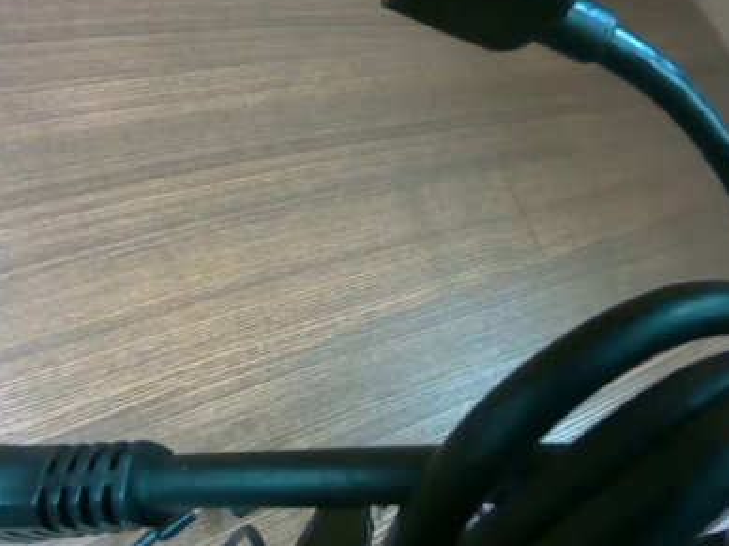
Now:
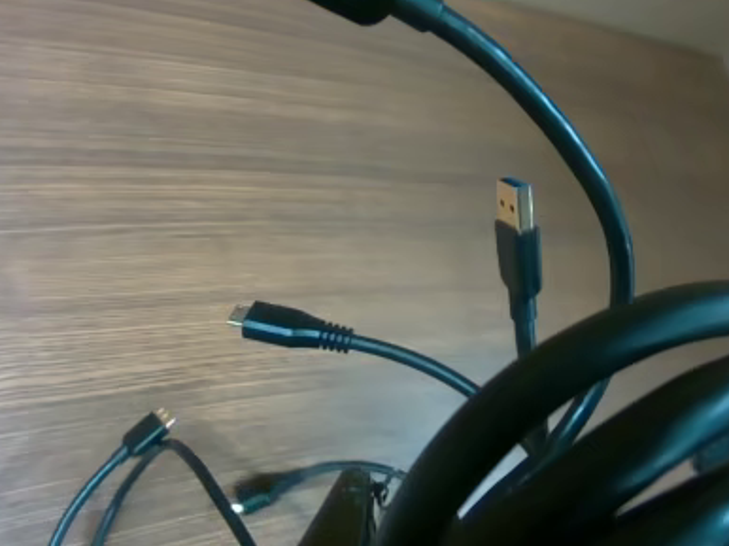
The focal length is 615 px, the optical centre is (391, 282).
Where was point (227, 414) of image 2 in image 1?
[207, 417]
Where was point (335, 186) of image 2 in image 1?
[268, 168]
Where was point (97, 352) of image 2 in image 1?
[62, 388]
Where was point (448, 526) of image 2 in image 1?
on the gripper
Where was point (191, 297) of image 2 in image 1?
[145, 312]
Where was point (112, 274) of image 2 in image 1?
[60, 309]
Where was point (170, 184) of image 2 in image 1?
[99, 207]
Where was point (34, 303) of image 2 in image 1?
out of view
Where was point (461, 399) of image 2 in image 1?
hidden
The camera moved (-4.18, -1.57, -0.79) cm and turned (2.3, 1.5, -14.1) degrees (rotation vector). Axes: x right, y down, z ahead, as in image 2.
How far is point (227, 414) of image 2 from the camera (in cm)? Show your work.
In image 1: (207, 417)
Lens distortion: small
With the camera's turn undone = (207, 417) rotated by (-2.3, -1.5, 14.1) degrees = (157, 392)
Shift in x = 157 - 227 = -70 px
Pixels from centre = 157 - 391 = -234 px
Depth = (focal length * move right - pixels from centre * move ahead) / shift = (615 * (-4.18) - (-234) * (-0.79)) / (-70) = (-2570.7 - 184.86) / (-70) = -2755.56 / (-70) = 39.4 cm
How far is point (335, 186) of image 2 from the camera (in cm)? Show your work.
In image 1: (268, 168)
Lens distortion: small
With the camera's turn undone = (268, 168) rotated by (-2.3, -1.5, 14.1) degrees = (281, 164)
Shift in x = 281 - 335 = -54 px
Pixels from centre = 281 - 391 = -110 px
Depth = (focal length * move right - pixels from centre * move ahead) / shift = (615 * (-4.18) - (-110) * (-0.79)) / (-54) = (-2570.7 - 86.9) / (-54) = -2657.6 / (-54) = 49.2 cm
